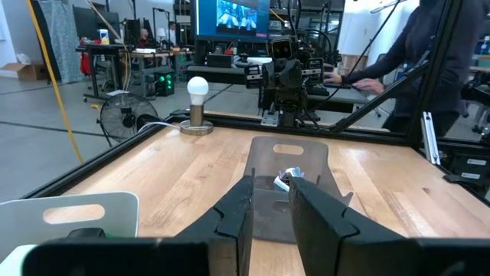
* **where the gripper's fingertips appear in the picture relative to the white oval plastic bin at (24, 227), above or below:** above
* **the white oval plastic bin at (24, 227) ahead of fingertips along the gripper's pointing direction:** 0.108 meters
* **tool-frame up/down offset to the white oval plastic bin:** 0.113 meters down
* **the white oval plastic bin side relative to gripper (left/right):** left
